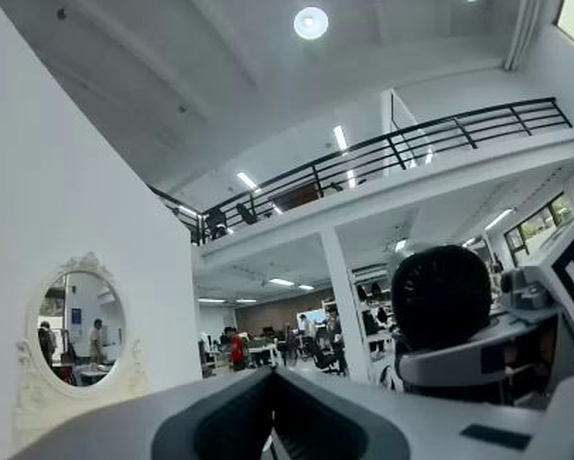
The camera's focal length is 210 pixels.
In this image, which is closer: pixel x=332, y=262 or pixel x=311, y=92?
Pixel x=332, y=262.
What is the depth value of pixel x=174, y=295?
131 centimeters.
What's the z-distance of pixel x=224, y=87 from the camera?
382 centimeters.
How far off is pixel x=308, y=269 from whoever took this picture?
534 centimeters.
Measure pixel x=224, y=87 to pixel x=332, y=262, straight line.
389 centimeters.
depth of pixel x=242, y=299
589 centimeters.
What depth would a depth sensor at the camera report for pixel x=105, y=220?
98 centimeters.
